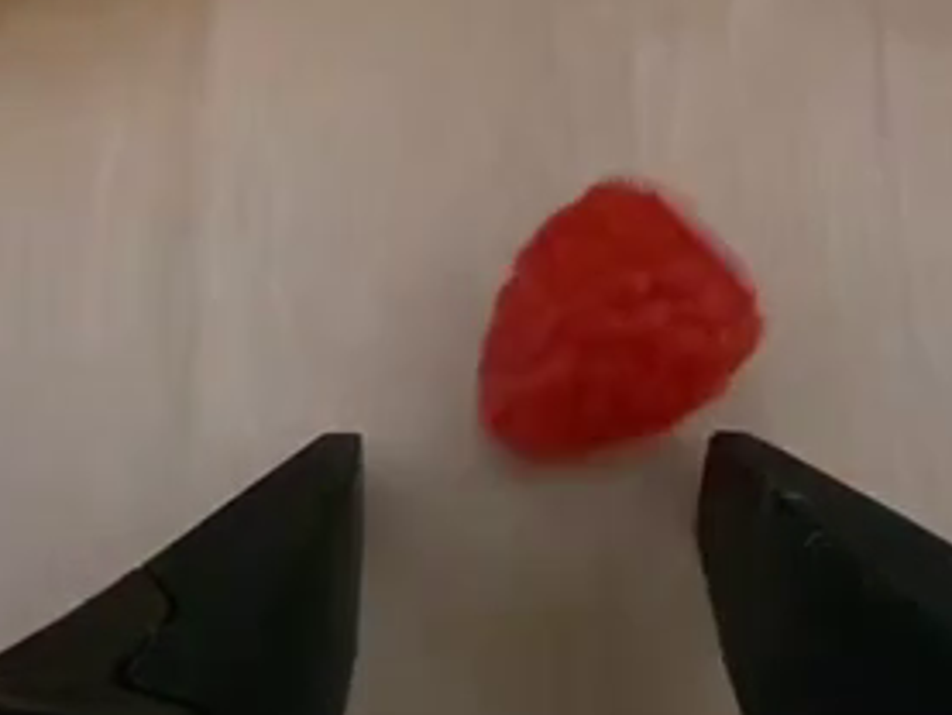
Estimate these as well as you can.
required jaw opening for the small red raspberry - 3 centimeters.
